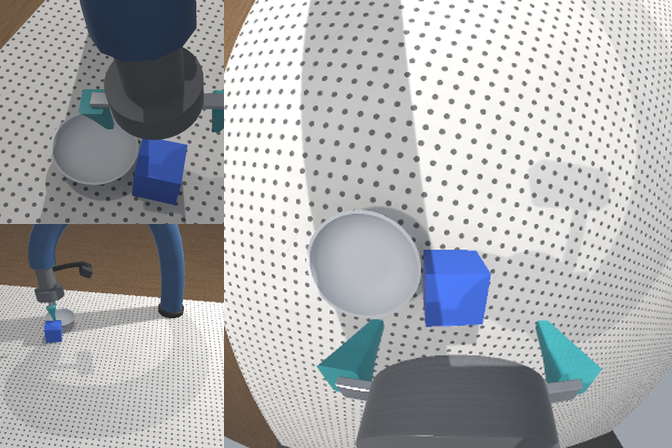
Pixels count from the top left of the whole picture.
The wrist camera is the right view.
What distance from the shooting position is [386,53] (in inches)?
6.63

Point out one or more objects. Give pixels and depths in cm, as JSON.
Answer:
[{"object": "block", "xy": [454, 287], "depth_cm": 17.9}, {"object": "bowl", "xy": [363, 264], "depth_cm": 21.2}]

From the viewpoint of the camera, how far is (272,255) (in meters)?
0.199

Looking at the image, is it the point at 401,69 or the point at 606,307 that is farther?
the point at 606,307

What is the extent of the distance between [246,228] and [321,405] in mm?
300

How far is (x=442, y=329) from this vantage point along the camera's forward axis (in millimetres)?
248

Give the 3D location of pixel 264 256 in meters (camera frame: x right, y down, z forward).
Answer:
(-0.192, 0.026, 0.198)

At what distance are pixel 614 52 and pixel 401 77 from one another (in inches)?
9.67

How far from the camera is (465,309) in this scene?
18.6 cm

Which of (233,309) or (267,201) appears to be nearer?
(267,201)

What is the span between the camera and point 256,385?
0.242 m

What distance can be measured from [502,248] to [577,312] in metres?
0.155

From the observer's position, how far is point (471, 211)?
8.54 inches

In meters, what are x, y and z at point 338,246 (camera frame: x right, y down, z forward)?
(-0.100, 0.018, 0.204)

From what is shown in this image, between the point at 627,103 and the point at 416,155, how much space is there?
25.1 cm

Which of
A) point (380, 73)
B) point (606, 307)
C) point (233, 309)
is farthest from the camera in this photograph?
point (606, 307)

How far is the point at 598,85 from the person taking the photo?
19.5 centimetres

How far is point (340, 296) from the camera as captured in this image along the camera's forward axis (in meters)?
0.206
